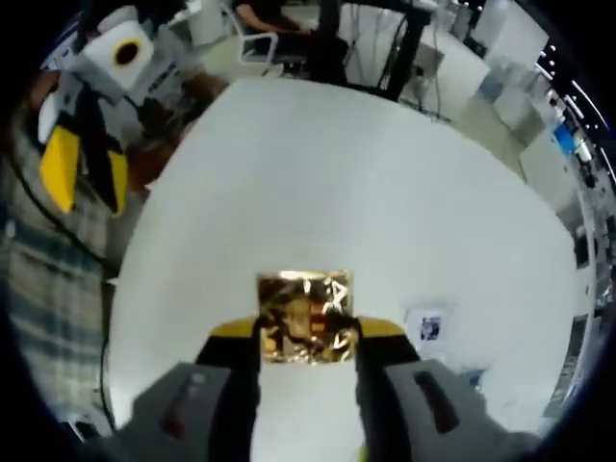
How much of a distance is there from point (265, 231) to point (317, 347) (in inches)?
4.20

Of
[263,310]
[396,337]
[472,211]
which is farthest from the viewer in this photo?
[472,211]

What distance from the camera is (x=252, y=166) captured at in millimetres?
196

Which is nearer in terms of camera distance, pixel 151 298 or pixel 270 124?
pixel 151 298

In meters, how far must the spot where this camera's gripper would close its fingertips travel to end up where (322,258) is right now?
0.05

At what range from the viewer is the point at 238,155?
200 millimetres

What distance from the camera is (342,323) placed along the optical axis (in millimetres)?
109

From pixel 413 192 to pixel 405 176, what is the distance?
21 mm

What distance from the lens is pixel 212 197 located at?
18.3 centimetres

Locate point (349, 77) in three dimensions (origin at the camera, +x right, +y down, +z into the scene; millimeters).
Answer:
(340, -1240, 1275)

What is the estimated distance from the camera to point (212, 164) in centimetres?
19.6

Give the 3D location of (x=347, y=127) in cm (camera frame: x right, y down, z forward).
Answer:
(4.8, -12.4, 21.9)

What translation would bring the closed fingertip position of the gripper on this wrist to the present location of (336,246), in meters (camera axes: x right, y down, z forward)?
(0.013, -0.040, 0.045)

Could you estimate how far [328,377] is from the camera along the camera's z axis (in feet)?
0.44

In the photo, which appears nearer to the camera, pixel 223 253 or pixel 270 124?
pixel 223 253

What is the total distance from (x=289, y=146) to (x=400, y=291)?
184mm

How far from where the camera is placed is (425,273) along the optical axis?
16.6 centimetres

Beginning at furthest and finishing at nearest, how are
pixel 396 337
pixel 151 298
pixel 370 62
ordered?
pixel 370 62 → pixel 151 298 → pixel 396 337

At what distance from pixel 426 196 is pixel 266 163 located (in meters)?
0.18

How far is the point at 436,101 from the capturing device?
1198mm

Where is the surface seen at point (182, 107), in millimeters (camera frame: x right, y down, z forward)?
(-333, -323, 383)

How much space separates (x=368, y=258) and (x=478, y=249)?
15.2cm

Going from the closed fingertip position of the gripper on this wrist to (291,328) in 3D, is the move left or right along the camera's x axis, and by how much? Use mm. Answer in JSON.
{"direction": "left", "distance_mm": 21}

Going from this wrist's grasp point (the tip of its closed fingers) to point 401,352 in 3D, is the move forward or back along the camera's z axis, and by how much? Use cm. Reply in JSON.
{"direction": "back", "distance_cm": 5.9}

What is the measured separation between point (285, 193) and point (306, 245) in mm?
54

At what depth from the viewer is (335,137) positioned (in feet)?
0.70

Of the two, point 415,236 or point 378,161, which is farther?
point 378,161
